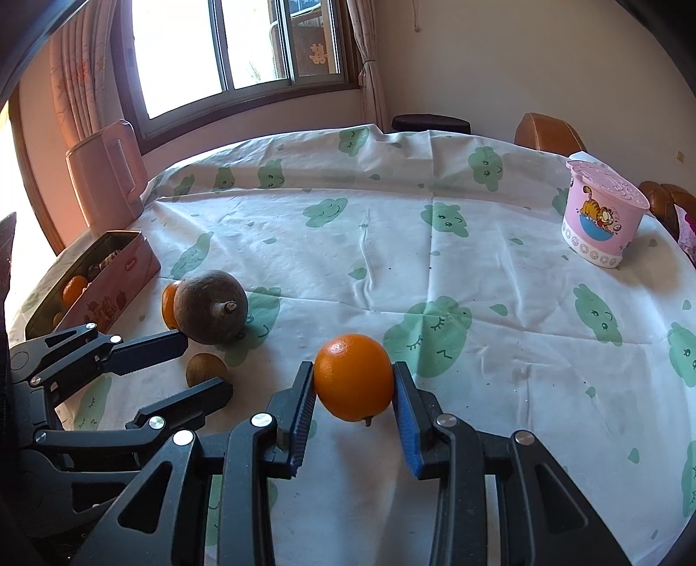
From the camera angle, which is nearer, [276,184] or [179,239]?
[179,239]

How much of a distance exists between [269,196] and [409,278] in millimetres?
231

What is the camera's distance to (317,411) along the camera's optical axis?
5.00 inches

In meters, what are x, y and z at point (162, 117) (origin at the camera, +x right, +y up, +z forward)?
(-0.886, 0.860, 0.795)

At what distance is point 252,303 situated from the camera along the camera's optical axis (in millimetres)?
185

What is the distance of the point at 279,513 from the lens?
0.090 m

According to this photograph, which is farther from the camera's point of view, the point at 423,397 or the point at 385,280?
the point at 385,280

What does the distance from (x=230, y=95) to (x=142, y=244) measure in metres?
1.411

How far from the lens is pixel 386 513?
0.088 meters

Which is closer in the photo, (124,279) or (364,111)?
(124,279)

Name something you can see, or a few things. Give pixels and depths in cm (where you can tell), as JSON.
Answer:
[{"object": "tub", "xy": [600, 217]}, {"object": "tin", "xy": [130, 261], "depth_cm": 20.0}, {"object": "gripped fruit", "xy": [353, 377], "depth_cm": 10.0}, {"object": "tablecloth", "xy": [391, 226], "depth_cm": 23.6}]

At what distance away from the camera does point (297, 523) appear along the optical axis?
87 mm

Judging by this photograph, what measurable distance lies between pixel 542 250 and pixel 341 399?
0.227 metres

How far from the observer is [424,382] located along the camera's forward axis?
0.130m

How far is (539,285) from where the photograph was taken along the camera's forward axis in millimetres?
171

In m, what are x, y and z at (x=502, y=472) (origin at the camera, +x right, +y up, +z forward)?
(0.047, -0.053, 0.060)

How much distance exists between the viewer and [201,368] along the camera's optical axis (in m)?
0.126

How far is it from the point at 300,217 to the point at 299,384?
0.682ft
